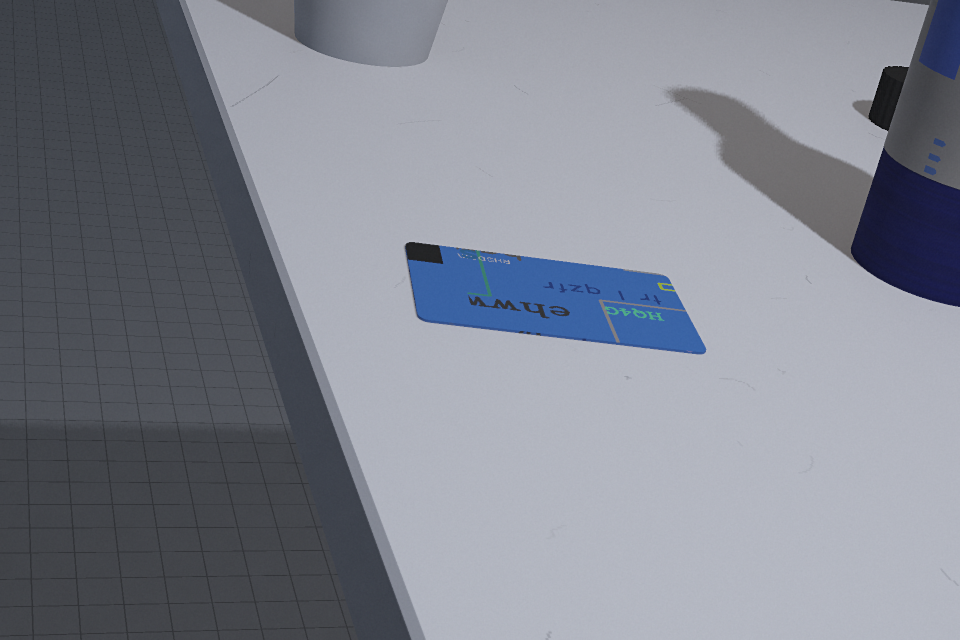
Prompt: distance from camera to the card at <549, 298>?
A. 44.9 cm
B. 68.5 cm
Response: A.

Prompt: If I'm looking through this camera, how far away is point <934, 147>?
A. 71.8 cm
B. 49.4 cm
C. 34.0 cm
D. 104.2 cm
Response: B.

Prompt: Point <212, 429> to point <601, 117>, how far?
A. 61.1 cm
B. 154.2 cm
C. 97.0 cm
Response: B.

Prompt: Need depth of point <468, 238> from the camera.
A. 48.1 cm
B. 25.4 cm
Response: A.

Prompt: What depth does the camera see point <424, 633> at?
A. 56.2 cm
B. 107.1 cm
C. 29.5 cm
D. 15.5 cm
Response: C.

